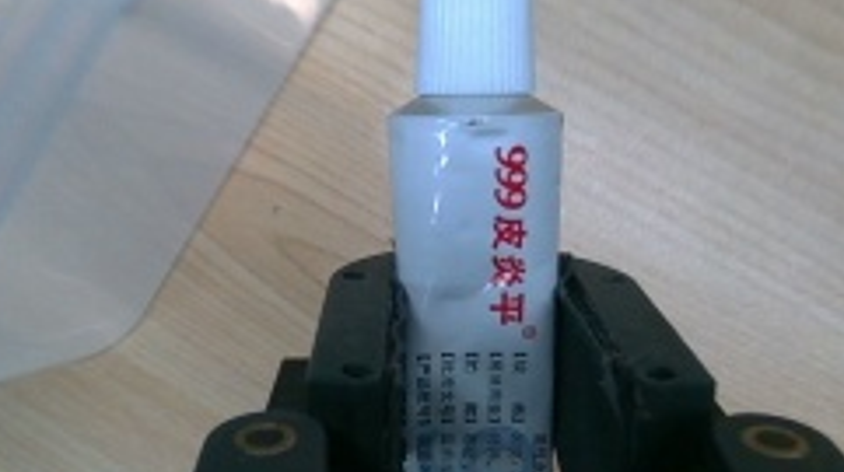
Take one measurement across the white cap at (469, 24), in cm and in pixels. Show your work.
Physical size ≈ 1.3 cm
Edge pixels: (422, 24), (530, 24)
Size in the image = 530 - 422 = 108 px
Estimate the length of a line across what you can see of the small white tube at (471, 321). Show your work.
Physical size ≈ 1.7 cm
Edge pixels: (412, 321), (552, 323)
Size in the image = sqrt((552 - 412)^2 + (323 - 321)^2) = 140 px
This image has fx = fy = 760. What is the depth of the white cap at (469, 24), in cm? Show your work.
Distance = focal length * physical size / size in the image = 760 * 1.3 / 108 = 9.1 cm
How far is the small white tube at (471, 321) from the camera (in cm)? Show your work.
Distance = focal length * physical size / size in the image = 760 * 1.7 / 140 = 9.2 cm
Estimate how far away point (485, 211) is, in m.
0.091
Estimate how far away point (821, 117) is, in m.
0.184
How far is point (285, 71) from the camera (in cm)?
19.6
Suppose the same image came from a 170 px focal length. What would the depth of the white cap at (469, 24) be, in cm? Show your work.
Distance = focal length * physical size / size in the image = 170 * 1.3 / 108 = 2.0 cm
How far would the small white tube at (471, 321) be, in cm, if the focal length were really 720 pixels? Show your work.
Distance = focal length * physical size / size in the image = 720 * 1.7 / 140 = 8.7 cm
